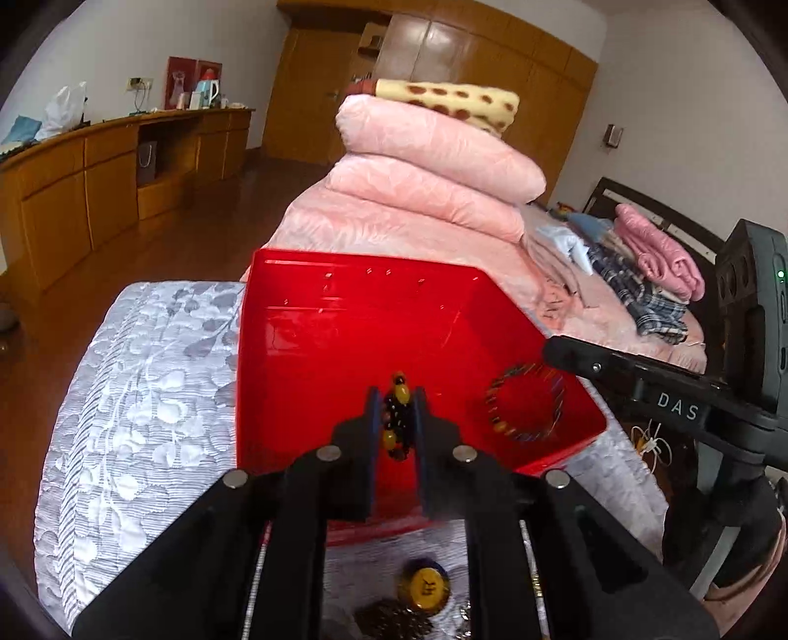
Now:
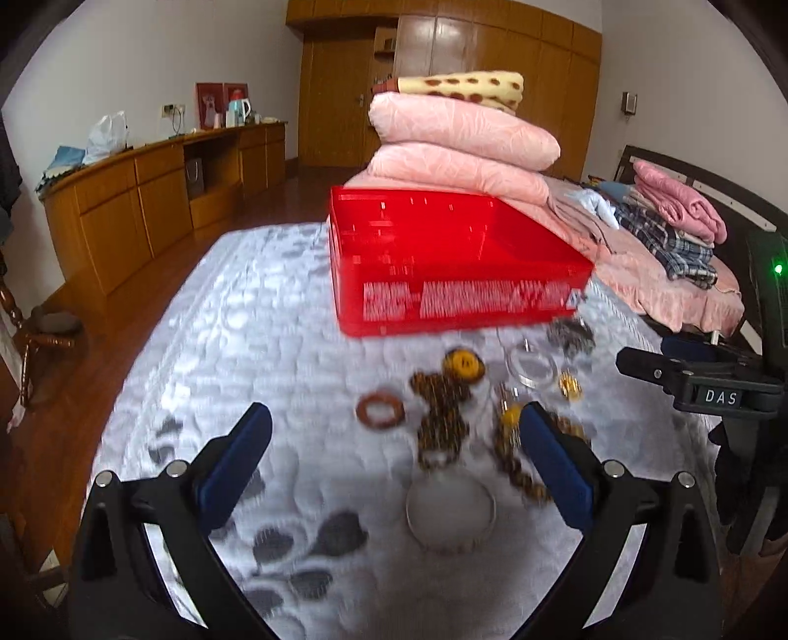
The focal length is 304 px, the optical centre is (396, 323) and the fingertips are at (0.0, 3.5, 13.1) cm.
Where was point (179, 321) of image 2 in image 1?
[62, 462]
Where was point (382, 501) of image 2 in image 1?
out of view
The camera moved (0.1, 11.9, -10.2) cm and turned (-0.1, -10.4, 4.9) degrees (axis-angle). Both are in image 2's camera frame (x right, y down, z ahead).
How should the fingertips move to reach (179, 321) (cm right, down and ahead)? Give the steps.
Same point in image 1: (62, 462)
Lens distortion: too large to triangulate
Depth ≈ 23.1 cm
Right of the camera ≈ -20.4 cm
Down from the camera ≈ -0.2 cm
From the fingertips = (right, down, depth) − fingertips = (-20.4, -0.2, 23.1) − (0.0, 3.5, 13.1) = (-20.4, -3.7, 10.0) cm
Would the fingertips close on that exact spot? no
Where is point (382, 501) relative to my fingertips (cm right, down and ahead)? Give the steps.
Same point in image 1: out of view, so can't triangulate
Depth ≈ 13.9 cm
Right of the camera ≈ -0.7 cm
Down from the camera ≈ 9.3 cm
From the fingertips = (right, down, depth) − fingertips = (-0.7, 9.3, 13.9) − (0.0, 3.5, 13.1) = (-0.7, 5.8, 0.8) cm
Would the fingertips close on that exact spot? no
